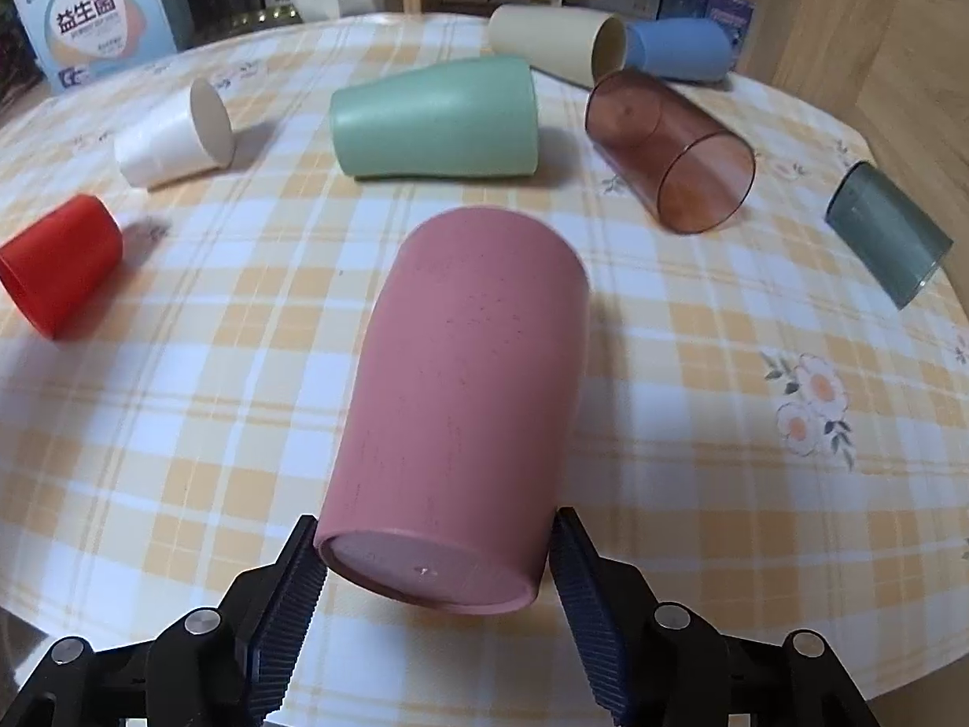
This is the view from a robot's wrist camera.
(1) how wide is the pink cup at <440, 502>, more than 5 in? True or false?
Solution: False
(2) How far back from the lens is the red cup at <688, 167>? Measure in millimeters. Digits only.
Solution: 198
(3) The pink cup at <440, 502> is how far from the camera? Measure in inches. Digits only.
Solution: 3.8
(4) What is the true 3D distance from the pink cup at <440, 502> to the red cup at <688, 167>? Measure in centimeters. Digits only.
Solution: 21.4
